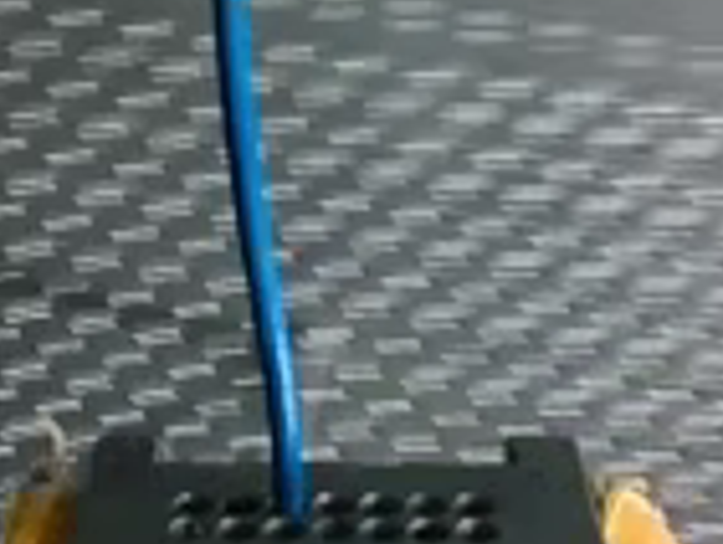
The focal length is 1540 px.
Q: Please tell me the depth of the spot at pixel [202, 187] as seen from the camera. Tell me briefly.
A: Roughly 442 mm.
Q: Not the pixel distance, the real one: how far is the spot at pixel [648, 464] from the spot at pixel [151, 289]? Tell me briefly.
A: Close to 156 mm.
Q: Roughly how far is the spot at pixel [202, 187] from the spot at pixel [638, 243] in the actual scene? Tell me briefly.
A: ~124 mm
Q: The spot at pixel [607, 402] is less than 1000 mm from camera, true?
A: yes
